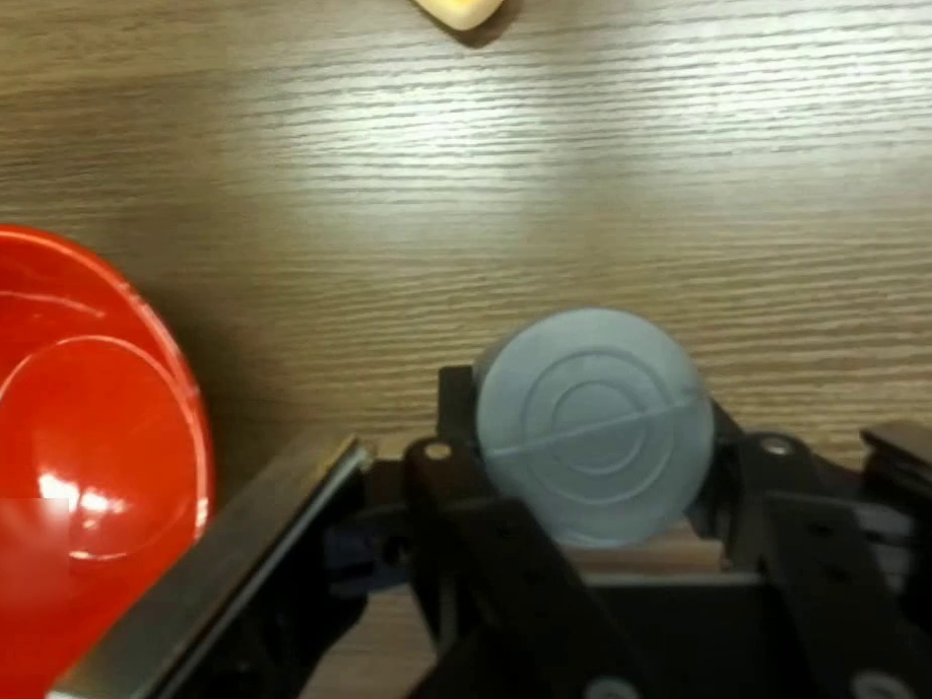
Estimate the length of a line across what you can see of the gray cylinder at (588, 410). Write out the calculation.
Actual span ≈ 4.4 cm
Opposite edges: (542, 318), (651, 537)
Span in the image = √((651 − 542)² + (537 − 318)²) = 245 px
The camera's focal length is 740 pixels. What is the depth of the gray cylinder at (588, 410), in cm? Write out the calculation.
Distance from the camera = focal length × actual span / span in the image = 740 × 4.4 / 245 = 13.3 cm
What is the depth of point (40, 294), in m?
0.27
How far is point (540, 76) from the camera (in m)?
0.25
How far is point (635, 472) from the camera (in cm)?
13.4
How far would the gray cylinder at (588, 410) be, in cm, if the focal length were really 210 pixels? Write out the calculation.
Distance from the camera = focal length × actual span / span in the image = 210 × 4.4 / 245 = 3.8 cm
